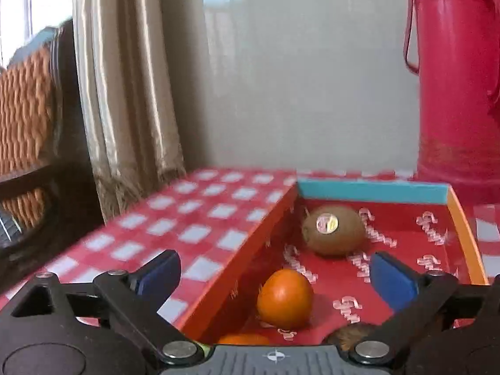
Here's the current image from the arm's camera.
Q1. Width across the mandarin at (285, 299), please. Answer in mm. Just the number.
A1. 39

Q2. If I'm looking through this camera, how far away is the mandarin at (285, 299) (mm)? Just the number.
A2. 213

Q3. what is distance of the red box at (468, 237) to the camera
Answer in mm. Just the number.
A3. 216

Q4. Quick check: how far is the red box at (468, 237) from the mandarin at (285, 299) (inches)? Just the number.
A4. 5.7

